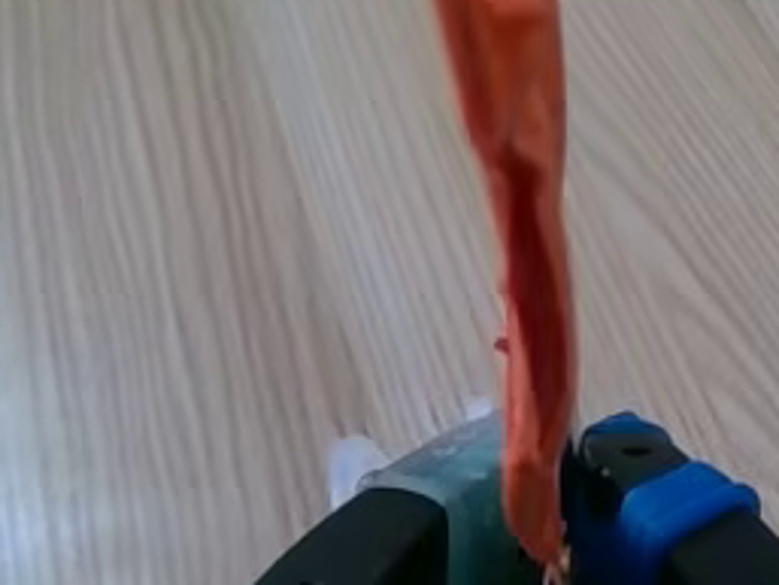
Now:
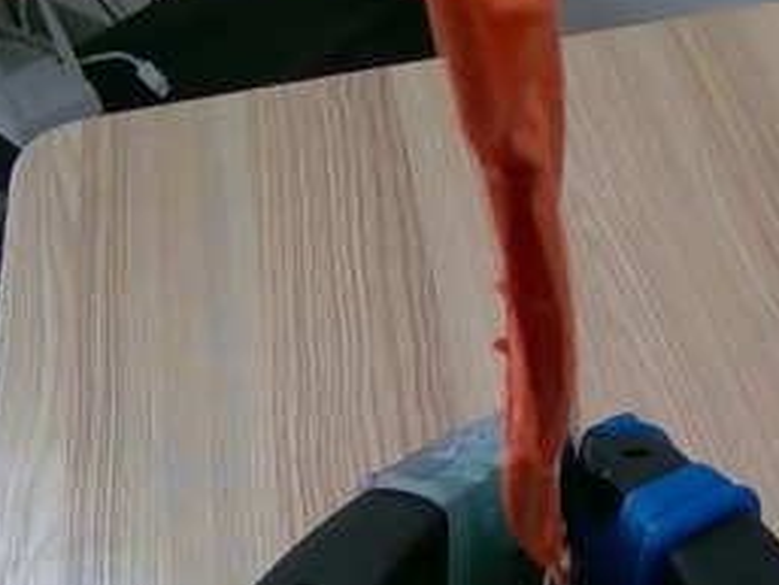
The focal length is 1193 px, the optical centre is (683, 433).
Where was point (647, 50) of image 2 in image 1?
out of view
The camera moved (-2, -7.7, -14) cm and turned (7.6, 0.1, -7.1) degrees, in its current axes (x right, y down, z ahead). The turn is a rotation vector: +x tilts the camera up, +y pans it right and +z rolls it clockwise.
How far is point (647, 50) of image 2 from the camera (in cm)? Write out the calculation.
In image 1: out of view, so can't triangulate
Depth ≈ 68.5 cm
